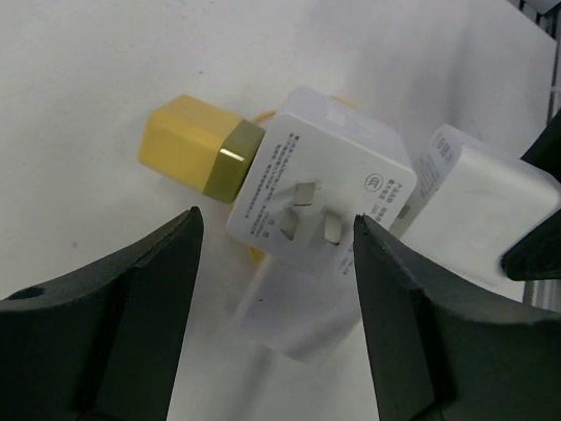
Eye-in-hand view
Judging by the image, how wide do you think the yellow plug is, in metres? In reality, the yellow plug is 0.045 m wide.
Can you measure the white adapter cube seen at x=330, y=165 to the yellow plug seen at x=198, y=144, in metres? The Euclidean distance from the white adapter cube seen at x=330, y=165 to the yellow plug seen at x=198, y=144 measures 0.053 m.
